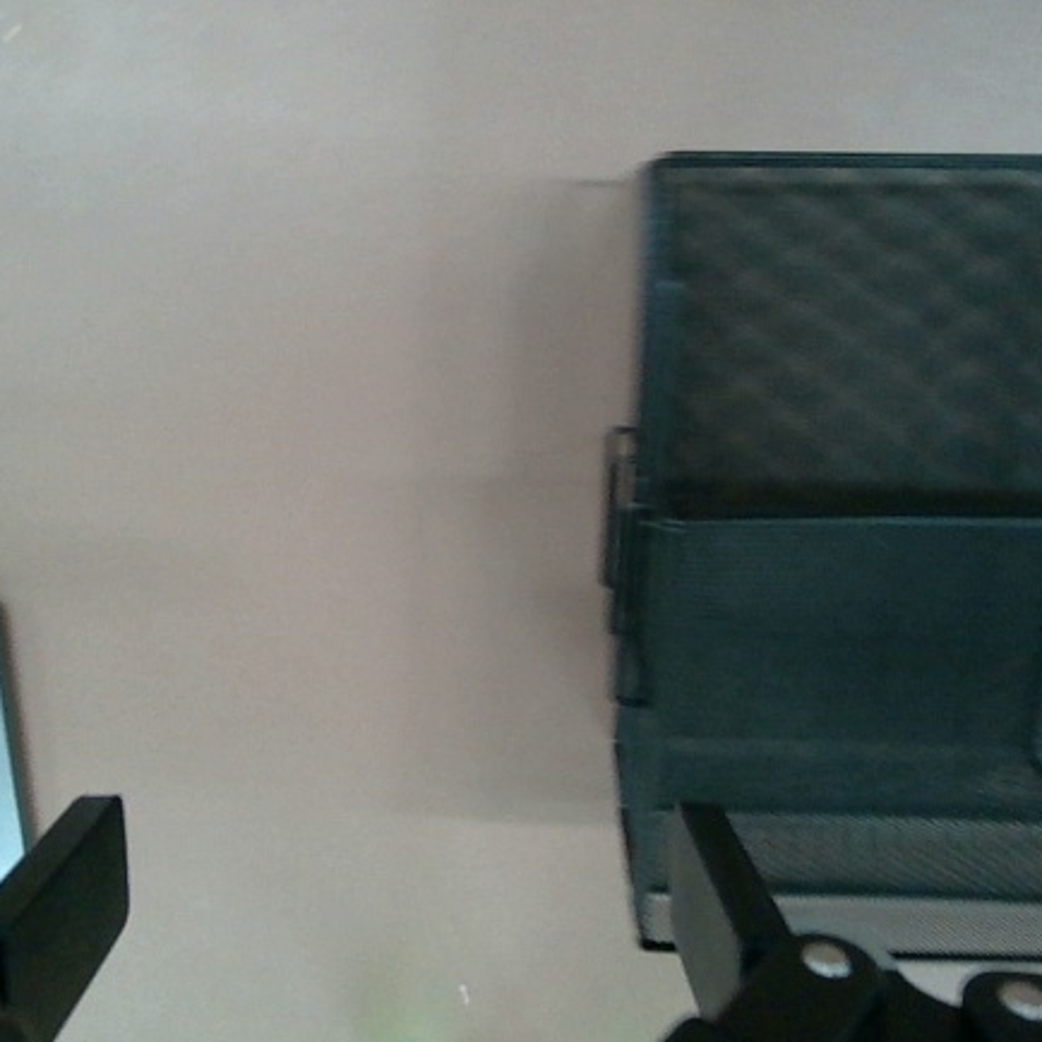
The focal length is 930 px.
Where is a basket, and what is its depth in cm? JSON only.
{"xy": [851, 627], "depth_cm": 51.5}
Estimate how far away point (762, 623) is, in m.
0.518
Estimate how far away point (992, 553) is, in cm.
50.0
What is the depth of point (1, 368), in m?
0.505
